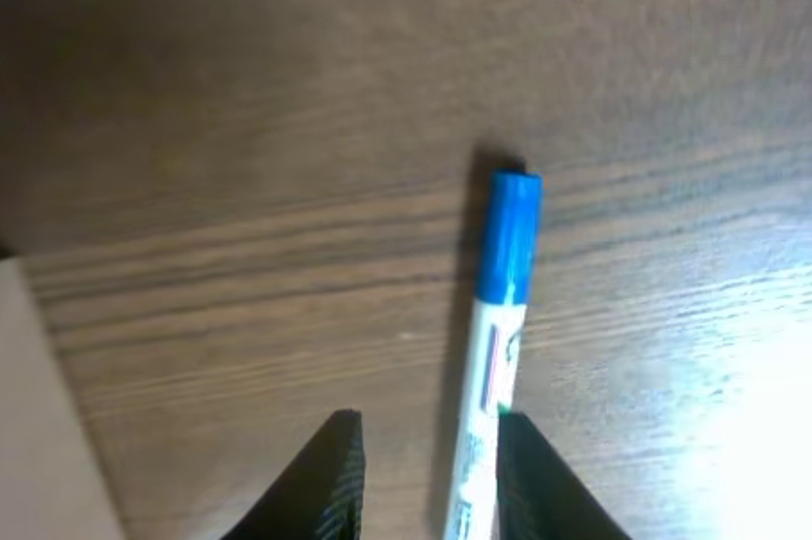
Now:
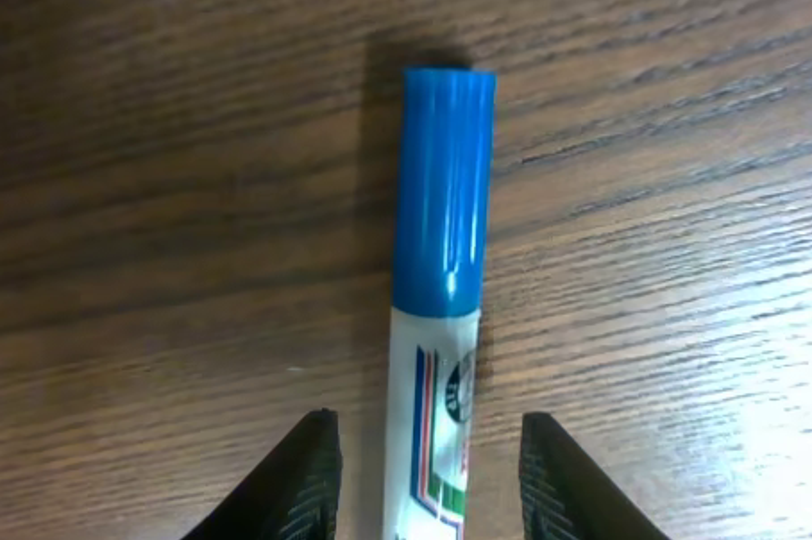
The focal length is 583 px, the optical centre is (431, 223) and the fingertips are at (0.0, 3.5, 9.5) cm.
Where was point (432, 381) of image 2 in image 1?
[500, 340]
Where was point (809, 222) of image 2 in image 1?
[711, 263]
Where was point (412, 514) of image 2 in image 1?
[478, 419]
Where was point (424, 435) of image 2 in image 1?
[492, 370]
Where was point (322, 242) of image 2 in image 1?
[435, 259]
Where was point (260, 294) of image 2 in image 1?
[392, 287]
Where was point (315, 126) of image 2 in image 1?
[436, 193]
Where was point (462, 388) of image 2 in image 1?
[513, 346]
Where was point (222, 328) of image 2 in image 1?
[367, 308]
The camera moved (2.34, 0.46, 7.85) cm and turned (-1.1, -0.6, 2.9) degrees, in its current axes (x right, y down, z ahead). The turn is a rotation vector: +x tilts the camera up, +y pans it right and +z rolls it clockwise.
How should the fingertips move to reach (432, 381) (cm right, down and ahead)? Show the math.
Same point in image 1: (500, 340)
Lens distortion: small
Without the rotation = (500, 340) rotated by (1.1, 0.6, -2.9) degrees = (511, 325)
Disparity in x = 511 - 432 = 79 px
Pixels from centre = 511 - 431 = 80 px
Depth = (focal length · move right - pixels from centre · move ahead) / disparity = (583 · 2.34 - 80 · 7.85) / 79 = (1364.22 - 628) / 79 = 736.22 / 79 = 9.3 cm
Right of the camera = (x - centre x) · depth / focal length = (432 - 431) · 9.3 / 583 = 0.0 cm
Down from the camera = (y - centre y) · depth / focal length = (381 - 223) · 9.3 / 583 = 2.5 cm
Offset = (right, down, depth) - fingertips = (0.0, 2.5, 9.3) - (0.0, 3.5, 9.5) = (0.0, -1.0, -0.2) cm
Between the fingers? yes
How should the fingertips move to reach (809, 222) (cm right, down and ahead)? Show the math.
Same point in image 1: (711, 263)
Lens distortion: small
Without the rotation = (711, 263) rotated by (1.1, 0.6, -2.9) degrees = (720, 238)
Disparity in x = 720 - 809 = -89 px
Pixels from centre = 720 - 431 = 289 px
Depth = (focal length · move right - pixels from centre · move ahead) / disparity = (583 · 2.34 - 289 · 7.85) / (-89) = (1364.22 - 2268.65) / (-89) = -904.43 / (-89) = 10.2 cm
Right of the camera = (x - centre x) · depth / focal length = (809 - 431) · 10.2 / 583 = 6.6 cm
Down from the camera = (y - centre y) · depth / focal length = (222 - 223) · 10.2 / 583 = 0.0 cm
Offset = (right, down, depth) - fingertips = (6.6, 0.0, 10.2) - (0.0, 3.5, 9.5) = (6.6, -3.5, 0.7) cm
Between the fingers? no
